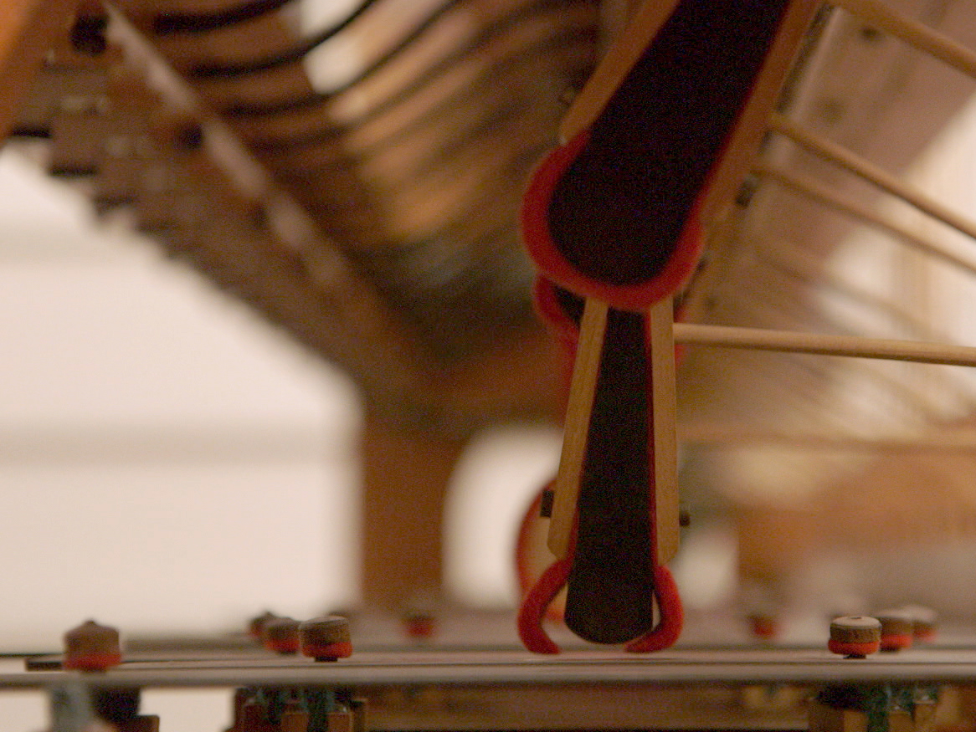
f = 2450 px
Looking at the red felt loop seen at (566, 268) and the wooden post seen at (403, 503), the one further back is the wooden post.
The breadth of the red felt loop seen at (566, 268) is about 33 millimeters.
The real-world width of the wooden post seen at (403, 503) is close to 52 millimeters.
